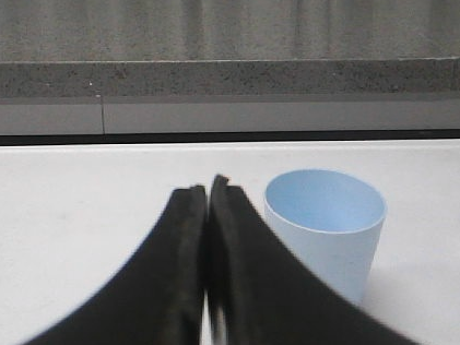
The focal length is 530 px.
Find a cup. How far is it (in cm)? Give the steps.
Position in the image: (326, 233)
Edge pixels: (265, 214), (376, 245)
Apparent span = sqrt((376 - 265)^2 + (245 - 214)^2) = 115 px
Actual span: about 6.8 cm
Depth = focal length * actual span / apparent span = 530 * 6.8 / 115 = 31.3 cm
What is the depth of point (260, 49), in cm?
59.7
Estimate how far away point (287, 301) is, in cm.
7.1
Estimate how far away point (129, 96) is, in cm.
57.4
